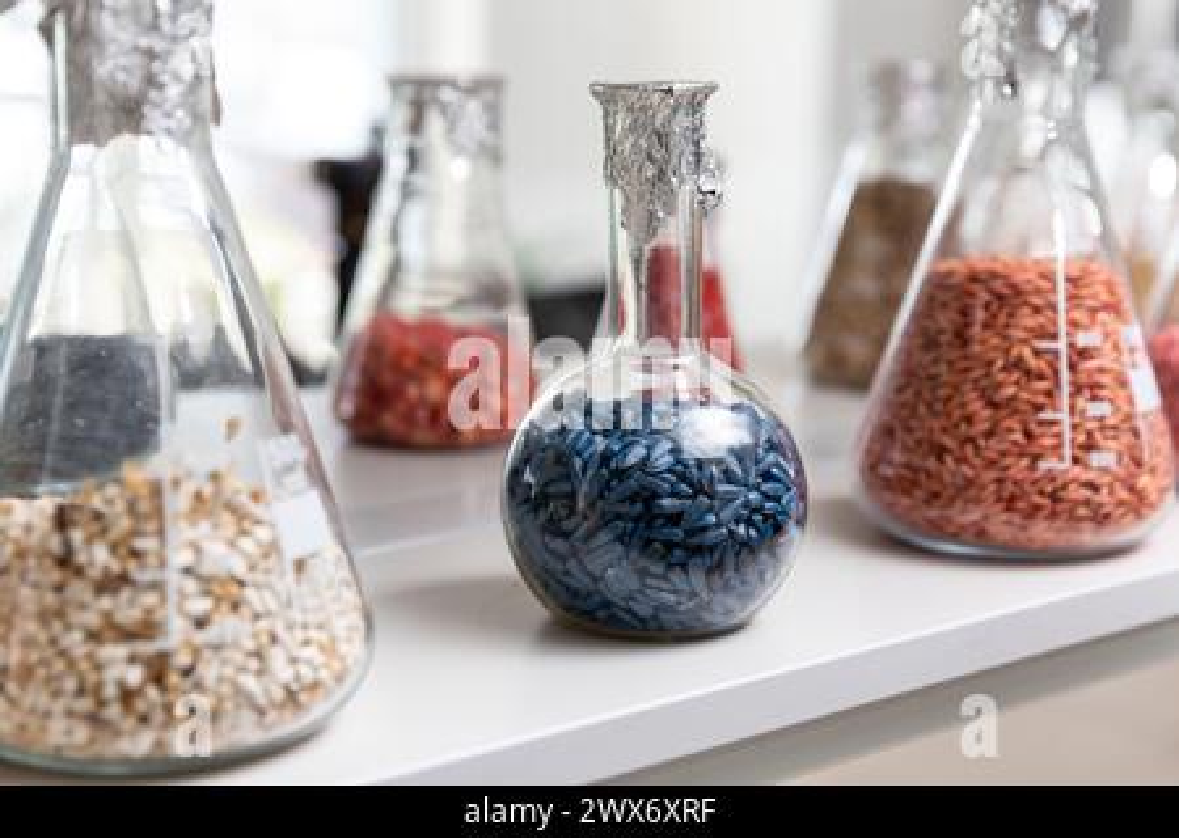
To fit around the glass container at x=656, y=420, the fingers should spread five centimetres.
The longest visible dimension of the glass container at x=656, y=420 is twelve centimetres.
The estimated depth of the glass container at x=656, y=420 from the camera is fifty-two centimetres.
